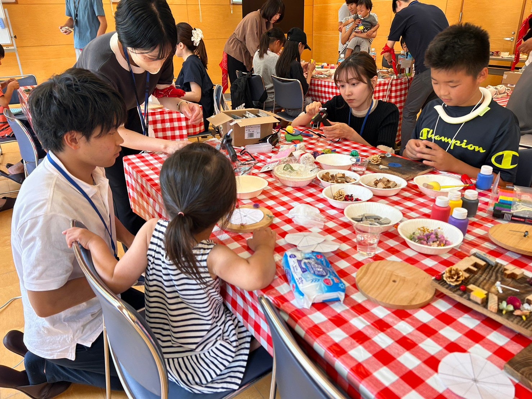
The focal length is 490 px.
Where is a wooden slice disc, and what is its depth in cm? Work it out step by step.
Pixel: (395, 284)
Opposite edges: (356, 276), (433, 293)
Apparent size = sqrt((433 - 356)**2 + (293 - 276)**2) = 79 px
True size ~ 17.4 cm
Distance from the camera = focal length * true size / apparent size = 490 * 17.4 / 79 = 107.9 cm
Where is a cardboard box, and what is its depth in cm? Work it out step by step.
Pixel: (245, 125)
Opposite edges: (207, 119), (272, 127)
Apparent size = sqrt((272 - 207)**2 + (127 - 119)**2) = 65 px
True size ~ 26.9 cm
Distance from the camera = focal length * true size / apparent size = 490 * 26.9 / 65 = 202.8 cm
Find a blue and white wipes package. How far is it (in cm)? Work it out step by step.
Pixel: (312, 278)
Opposite edges: (285, 255), (342, 301)
Apparent size = sqrt((342 - 285)**2 + (301 - 255)**2) = 73 px
True size ~ 16.2 cm
Distance from the camera = focal length * true size / apparent size = 490 * 16.2 / 73 = 108.7 cm
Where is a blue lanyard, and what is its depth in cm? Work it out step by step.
Pixel: (87, 199)
Opposite edges: (48, 153), (117, 258)
Apparent size = sqrt((117 - 48)**2 + (258 - 153)**2) = 126 px
True size ~ 32.7 cm
Distance from the camera = focal length * true size / apparent size = 490 * 32.7 / 126 = 127.2 cm
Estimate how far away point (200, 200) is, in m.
1.09
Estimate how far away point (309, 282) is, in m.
1.06
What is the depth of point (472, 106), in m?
1.76
